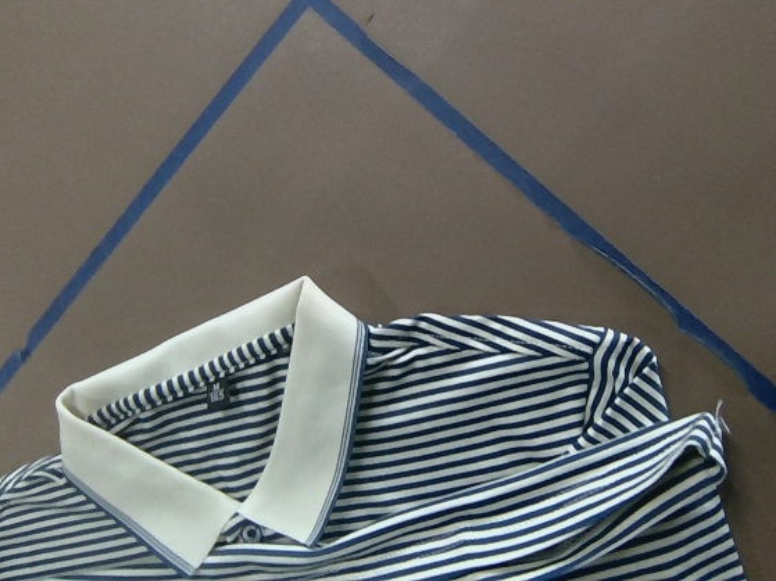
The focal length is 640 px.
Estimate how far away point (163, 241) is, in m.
0.360
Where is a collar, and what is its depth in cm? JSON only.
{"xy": [175, 512], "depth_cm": 33.5}
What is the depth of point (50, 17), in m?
0.385
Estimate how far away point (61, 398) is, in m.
0.348
